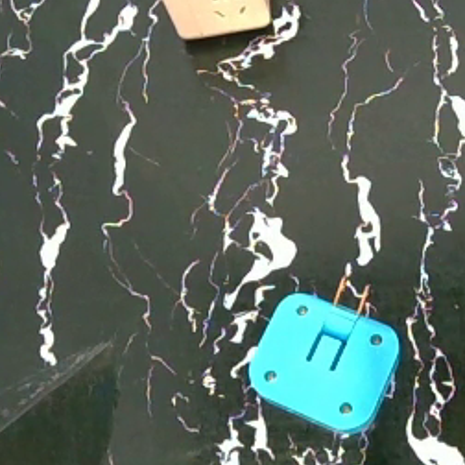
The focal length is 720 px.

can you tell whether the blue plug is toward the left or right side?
right
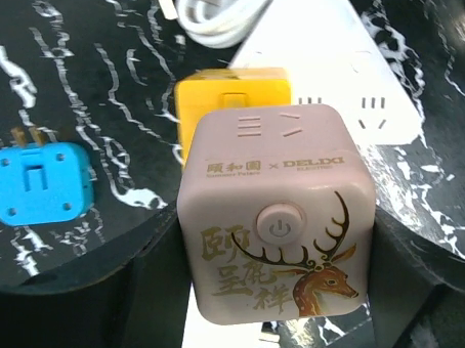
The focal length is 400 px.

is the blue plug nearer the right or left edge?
left
